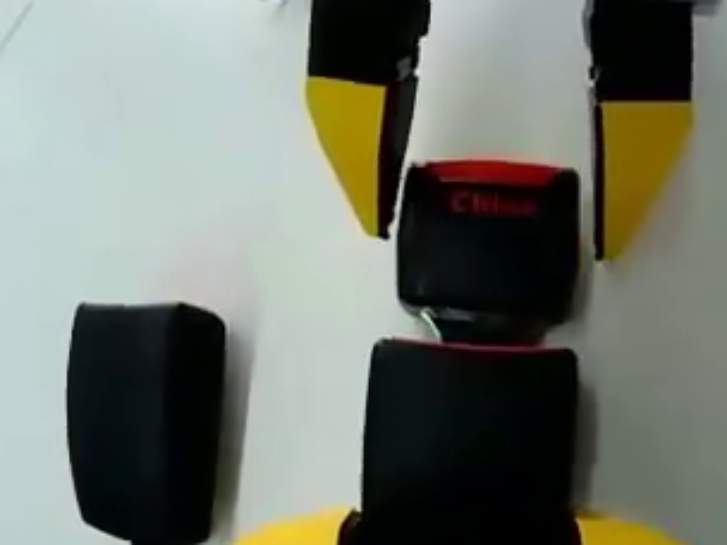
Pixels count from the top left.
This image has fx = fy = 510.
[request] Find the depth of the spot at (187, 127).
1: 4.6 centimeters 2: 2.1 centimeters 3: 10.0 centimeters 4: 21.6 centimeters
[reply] 4
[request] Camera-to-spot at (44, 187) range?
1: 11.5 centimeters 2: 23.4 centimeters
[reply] 2
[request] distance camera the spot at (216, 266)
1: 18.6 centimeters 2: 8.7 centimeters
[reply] 1
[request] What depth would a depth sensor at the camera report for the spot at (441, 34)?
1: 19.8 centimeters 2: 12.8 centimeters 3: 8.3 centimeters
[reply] 1
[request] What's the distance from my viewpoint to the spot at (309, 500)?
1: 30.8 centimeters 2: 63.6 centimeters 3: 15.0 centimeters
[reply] 3
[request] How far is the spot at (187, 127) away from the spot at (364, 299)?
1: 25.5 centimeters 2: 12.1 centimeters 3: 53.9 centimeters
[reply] 2
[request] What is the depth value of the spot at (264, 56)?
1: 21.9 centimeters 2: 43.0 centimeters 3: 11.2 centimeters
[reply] 1
